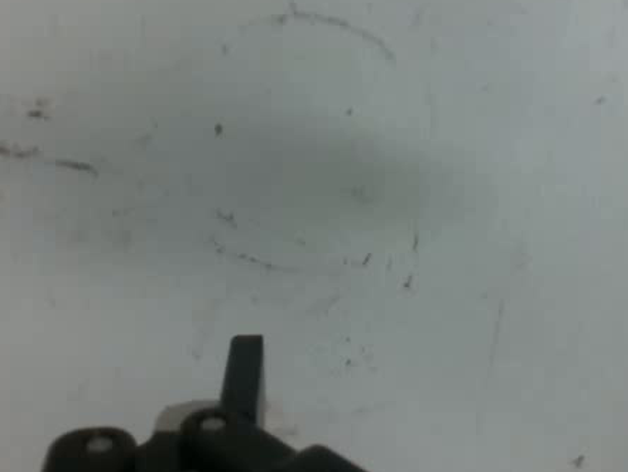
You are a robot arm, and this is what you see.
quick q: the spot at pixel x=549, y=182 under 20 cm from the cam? no
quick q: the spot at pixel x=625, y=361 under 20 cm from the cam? no
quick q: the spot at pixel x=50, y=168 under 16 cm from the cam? no
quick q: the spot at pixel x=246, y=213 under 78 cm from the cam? yes
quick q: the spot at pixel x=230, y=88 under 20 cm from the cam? no
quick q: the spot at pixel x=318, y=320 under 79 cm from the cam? yes
